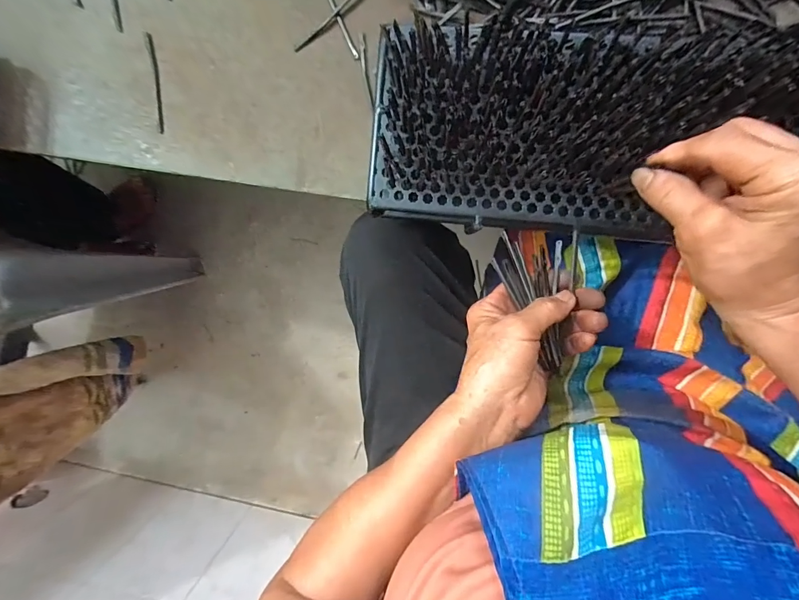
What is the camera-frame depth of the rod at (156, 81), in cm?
39.0
